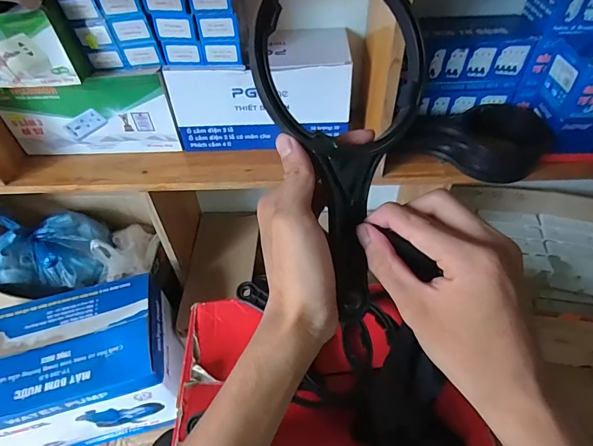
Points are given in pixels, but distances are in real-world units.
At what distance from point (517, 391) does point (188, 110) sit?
584 millimetres

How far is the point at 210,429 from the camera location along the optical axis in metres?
0.226

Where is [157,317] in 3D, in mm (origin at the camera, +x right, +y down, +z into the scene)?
(-249, 169, 712)

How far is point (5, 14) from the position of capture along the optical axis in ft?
1.610

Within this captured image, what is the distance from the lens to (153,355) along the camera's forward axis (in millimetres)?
658

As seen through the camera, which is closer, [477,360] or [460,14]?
[477,360]

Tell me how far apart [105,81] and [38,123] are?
156 mm

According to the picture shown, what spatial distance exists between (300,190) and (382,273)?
0.245 ft

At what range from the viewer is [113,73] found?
1.954 feet

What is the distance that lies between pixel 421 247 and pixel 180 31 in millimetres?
492

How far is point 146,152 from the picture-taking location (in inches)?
27.43

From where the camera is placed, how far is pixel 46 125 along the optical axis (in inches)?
26.02

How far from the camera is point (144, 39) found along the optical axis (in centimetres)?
56.6

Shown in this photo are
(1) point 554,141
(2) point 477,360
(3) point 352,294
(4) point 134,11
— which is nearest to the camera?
(2) point 477,360

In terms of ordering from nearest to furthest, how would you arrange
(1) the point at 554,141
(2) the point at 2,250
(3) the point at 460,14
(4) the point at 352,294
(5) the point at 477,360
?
(5) the point at 477,360 < (4) the point at 352,294 < (1) the point at 554,141 < (3) the point at 460,14 < (2) the point at 2,250

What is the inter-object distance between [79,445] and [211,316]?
1.628 ft

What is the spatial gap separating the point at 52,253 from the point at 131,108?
0.408 metres

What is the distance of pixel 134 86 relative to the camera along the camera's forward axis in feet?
1.991

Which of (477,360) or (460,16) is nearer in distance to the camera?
(477,360)

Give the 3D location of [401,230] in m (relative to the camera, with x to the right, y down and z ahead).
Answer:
(0.066, 0.005, 0.248)

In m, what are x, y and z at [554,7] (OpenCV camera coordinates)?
(0.373, -0.311, 0.573)

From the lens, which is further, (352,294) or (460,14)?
(460,14)

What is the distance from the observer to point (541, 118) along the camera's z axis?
628mm
